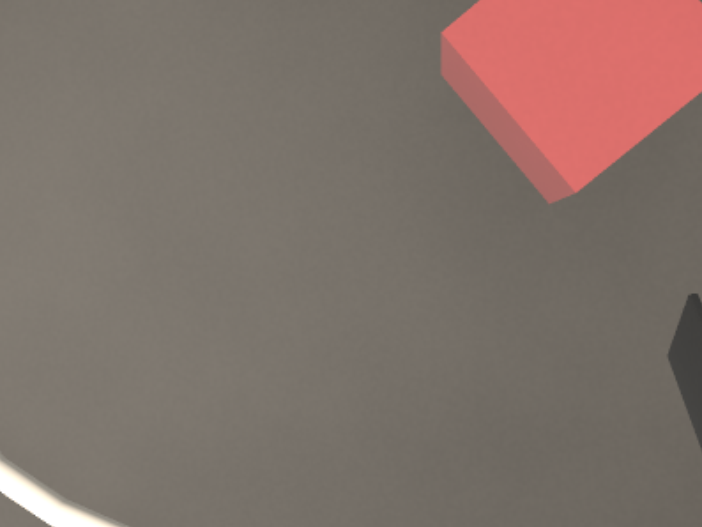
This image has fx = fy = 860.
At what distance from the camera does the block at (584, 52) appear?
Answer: The block at (584, 52) sits about 9.1cm away.
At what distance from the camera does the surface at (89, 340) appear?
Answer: The surface at (89, 340) sits about 12.1cm away.
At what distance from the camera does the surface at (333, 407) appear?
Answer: The surface at (333, 407) sits about 11.8cm away.
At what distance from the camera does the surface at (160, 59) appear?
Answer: The surface at (160, 59) sits about 11.9cm away.
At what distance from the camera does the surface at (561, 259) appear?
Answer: The surface at (561, 259) sits about 11.4cm away.
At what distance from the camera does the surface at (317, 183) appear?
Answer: The surface at (317, 183) sits about 11.7cm away.
